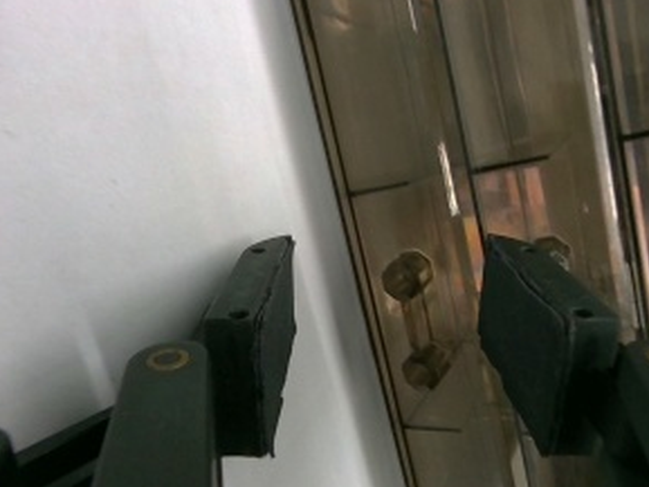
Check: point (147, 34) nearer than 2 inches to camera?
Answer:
no
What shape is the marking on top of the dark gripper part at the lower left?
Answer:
It is a small ring.
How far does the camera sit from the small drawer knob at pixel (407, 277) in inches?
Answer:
around 5.0 inches
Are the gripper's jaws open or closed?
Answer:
The jaws are open, with a clear gap between them.
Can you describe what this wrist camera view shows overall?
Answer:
A dark two-fingered gripper reaches into the view from the bottom. Behind it, a plain white surface fills the left side, and a brownish, see-through plastic object with dark seams runs diagonally down the right side.
